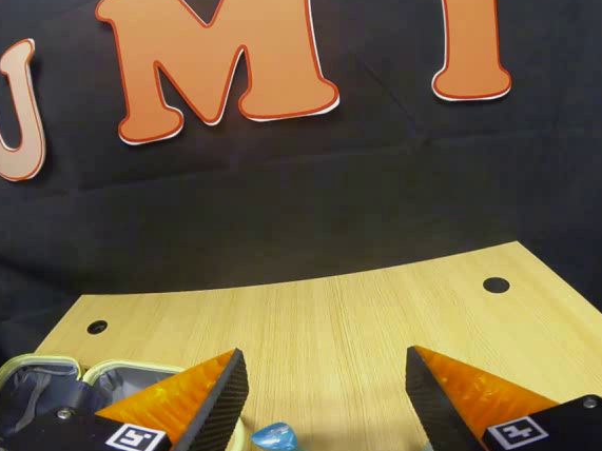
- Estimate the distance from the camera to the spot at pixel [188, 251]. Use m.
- 0.636 m
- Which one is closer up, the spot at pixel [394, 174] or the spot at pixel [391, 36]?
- the spot at pixel [391, 36]
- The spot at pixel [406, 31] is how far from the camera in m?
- 0.417 m
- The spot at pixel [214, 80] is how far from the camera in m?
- 0.454 m
